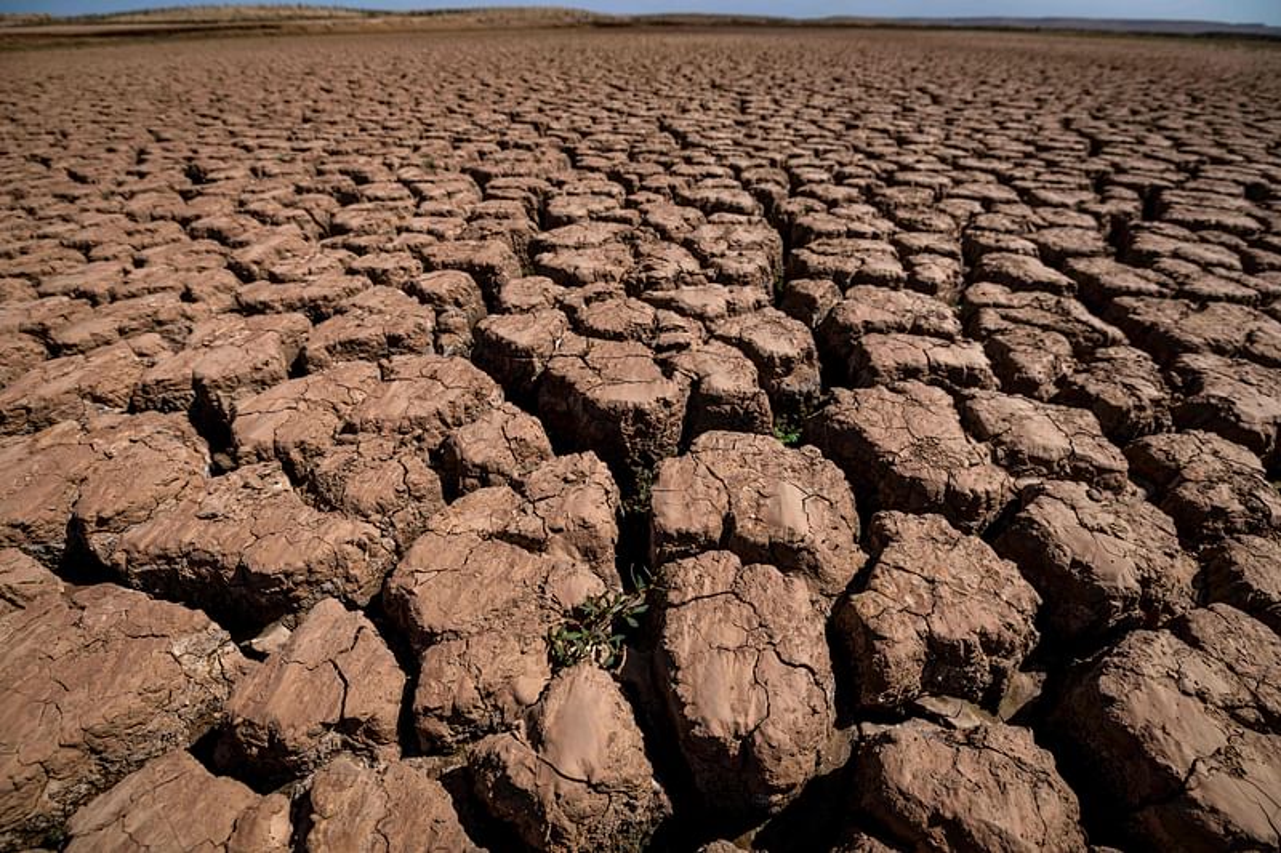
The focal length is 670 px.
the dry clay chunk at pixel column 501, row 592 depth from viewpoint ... 65.7cm
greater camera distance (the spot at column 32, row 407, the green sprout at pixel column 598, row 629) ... the spot at column 32, row 407
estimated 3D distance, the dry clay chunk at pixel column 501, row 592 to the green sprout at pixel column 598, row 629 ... 10.0cm
